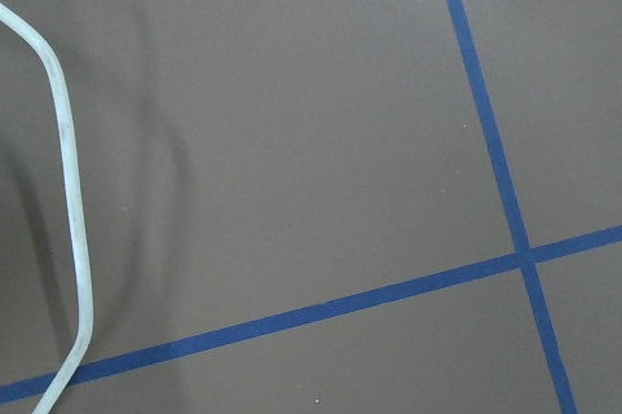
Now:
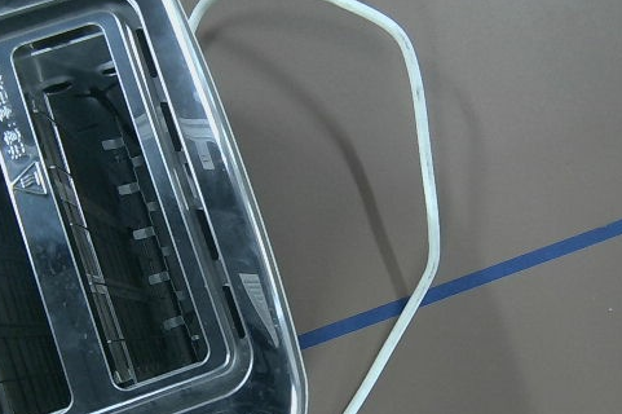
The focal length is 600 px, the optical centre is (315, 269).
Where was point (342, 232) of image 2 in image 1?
[3, 283]
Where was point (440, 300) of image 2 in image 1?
[114, 375]
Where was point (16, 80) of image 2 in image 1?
out of view
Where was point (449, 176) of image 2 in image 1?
[145, 227]
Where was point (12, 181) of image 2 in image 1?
out of view
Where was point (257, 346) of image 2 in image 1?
out of view
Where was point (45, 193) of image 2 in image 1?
out of view
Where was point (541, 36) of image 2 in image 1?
[279, 72]
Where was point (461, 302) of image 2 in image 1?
[139, 378]
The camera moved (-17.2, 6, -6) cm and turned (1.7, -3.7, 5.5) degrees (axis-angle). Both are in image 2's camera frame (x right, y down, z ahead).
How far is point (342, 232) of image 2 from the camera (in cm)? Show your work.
In image 1: (3, 283)
Lens distortion: small
Without the rotation = (3, 283) rotated by (-1.7, 3.7, -5.5) degrees = (54, 327)
Parallax in x = 54 - 342 = -288 px
Pixels from centre = 54 - 315 = -261 px
Depth = (focal length × move right - pixels from centre × move ahead) / parallax = (600 × (-17.2) - (-261) × (-6)) / (-288) = (-10320 - 1566) / (-288) = -11886 / (-288) = 41.3 cm
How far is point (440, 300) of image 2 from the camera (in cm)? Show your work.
In image 1: (114, 375)
Lens distortion: small
Without the rotation = (114, 375) rotated by (-1.7, 3.7, -5.5) degrees = (167, 408)
Parallax in x = 167 - 440 = -273 px
Pixels from centre = 167 - 315 = -148 px
Depth = (focal length × move right - pixels from centre × move ahead) / parallax = (600 × (-17.2) - (-148) × (-6)) / (-273) = (-10320 - 888) / (-273) = -11208 / (-273) = 41.1 cm
